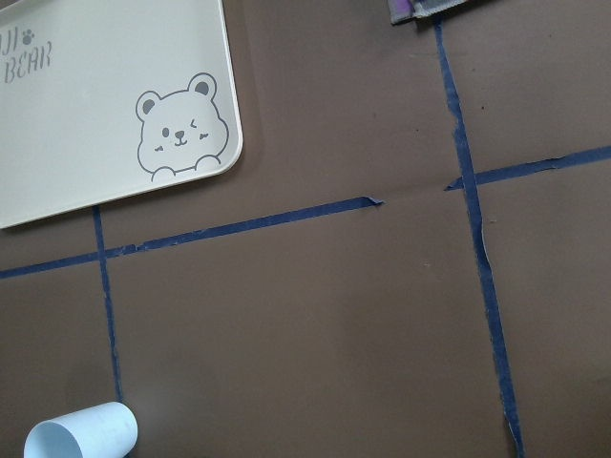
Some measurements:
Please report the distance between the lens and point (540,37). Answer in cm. 35.4 cm.
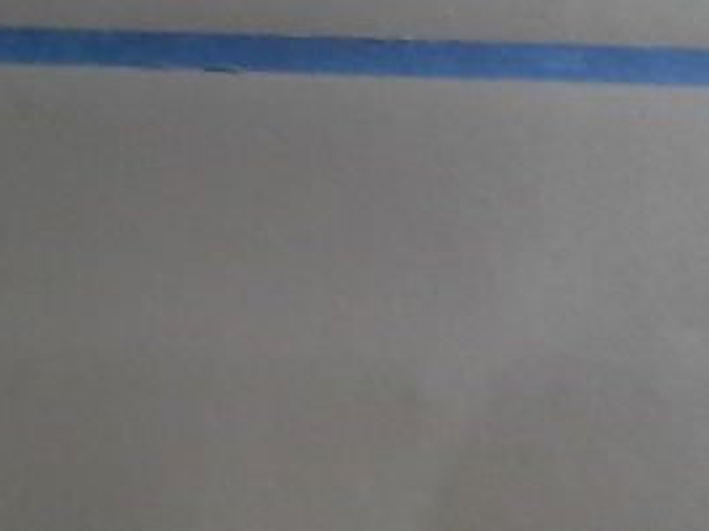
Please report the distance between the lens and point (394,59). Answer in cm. 33.5 cm.
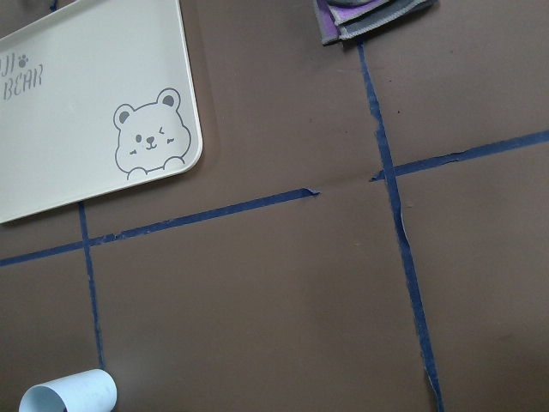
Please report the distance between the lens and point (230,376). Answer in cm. 44.8 cm.
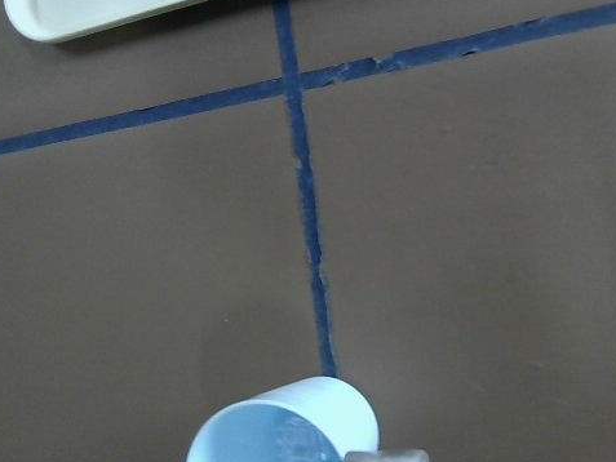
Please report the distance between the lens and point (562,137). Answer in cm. 28.7 cm.
